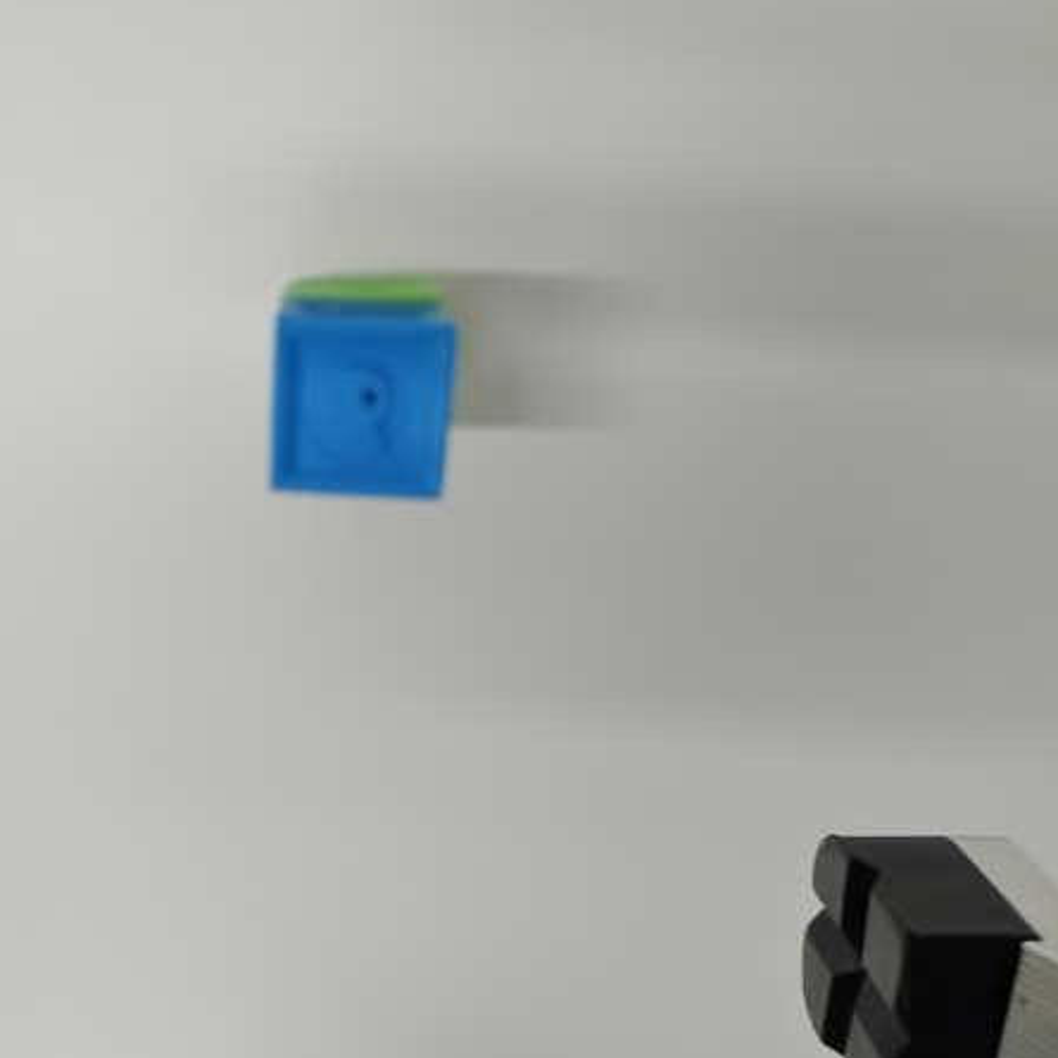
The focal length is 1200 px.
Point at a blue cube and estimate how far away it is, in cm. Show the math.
Pixel: (364, 367)
Edge pixels: (274, 395), (450, 402)
Apparent span = √((450 - 274)² + (402 - 395)²) = 176 px
True span ≈ 5.2 cm
Depth = focal length · true span / apparent span = 1200 · 5.2 / 176 = 35.5 cm
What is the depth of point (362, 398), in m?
0.361
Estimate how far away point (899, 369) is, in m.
0.458
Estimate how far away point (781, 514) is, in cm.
47.5
